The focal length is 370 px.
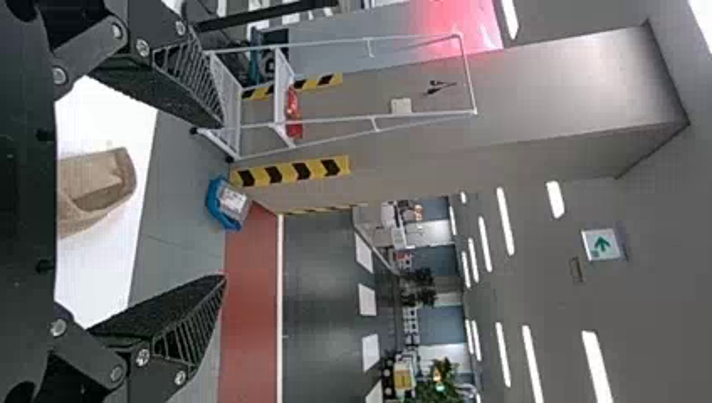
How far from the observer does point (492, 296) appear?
818.1 cm

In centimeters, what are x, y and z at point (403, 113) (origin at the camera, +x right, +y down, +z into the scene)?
(24.5, -50.1, 210.7)

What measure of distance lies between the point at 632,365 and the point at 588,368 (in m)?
0.913

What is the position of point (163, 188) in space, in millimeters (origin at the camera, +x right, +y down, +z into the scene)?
(-952, -53, 1745)

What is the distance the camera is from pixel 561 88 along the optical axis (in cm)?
214.9

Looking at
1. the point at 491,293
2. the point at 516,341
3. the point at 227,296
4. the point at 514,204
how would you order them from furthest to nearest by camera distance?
the point at 491,293 → the point at 516,341 → the point at 514,204 → the point at 227,296

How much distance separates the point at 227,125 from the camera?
7.522 ft

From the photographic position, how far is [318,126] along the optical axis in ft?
7.769

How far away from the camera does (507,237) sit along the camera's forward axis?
6.194 metres

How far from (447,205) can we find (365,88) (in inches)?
499.50

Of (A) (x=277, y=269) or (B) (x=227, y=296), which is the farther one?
(A) (x=277, y=269)

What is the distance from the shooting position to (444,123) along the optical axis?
222.9cm

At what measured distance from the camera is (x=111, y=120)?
49.0cm

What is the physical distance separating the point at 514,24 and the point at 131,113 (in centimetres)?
522.7

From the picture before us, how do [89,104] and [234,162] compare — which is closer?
[89,104]

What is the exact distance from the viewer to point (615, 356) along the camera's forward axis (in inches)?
119.74

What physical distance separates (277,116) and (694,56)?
7.328ft

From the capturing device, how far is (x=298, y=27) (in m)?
2.714

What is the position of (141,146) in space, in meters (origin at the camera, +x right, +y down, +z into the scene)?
(-0.327, -0.079, 0.538)

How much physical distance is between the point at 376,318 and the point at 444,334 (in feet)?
21.932

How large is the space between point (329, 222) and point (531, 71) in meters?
3.343

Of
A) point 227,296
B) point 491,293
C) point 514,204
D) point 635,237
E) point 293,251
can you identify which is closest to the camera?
point 227,296

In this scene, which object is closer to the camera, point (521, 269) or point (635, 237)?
point (635, 237)
